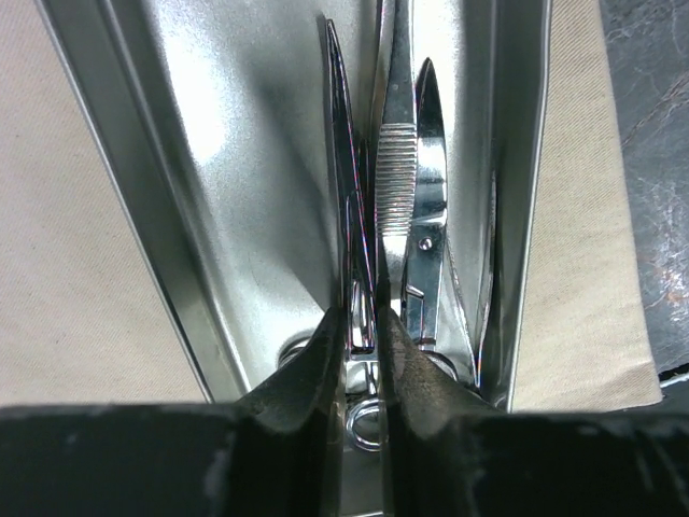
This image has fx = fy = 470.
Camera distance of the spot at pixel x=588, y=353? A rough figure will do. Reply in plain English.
From the lens, the spot at pixel x=588, y=353 is about 17cm away.

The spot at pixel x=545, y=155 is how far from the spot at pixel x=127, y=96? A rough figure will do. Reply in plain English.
Measured point to point, the spot at pixel x=127, y=96 and the spot at pixel x=545, y=155 are 11cm apart.

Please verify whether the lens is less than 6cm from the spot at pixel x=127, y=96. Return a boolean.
False

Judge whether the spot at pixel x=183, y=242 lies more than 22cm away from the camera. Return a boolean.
False

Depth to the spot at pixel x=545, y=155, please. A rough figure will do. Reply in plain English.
Measured from the camera, the spot at pixel x=545, y=155 is 13cm away.

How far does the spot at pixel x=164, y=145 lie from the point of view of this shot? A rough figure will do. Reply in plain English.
The photo places the spot at pixel x=164, y=145 at a depth of 12cm.

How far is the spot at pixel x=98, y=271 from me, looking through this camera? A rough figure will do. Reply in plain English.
The distance from the camera to the spot at pixel x=98, y=271 is 14cm.

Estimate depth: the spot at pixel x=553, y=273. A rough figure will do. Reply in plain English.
From where the picture was taken, the spot at pixel x=553, y=273 is about 15cm away.

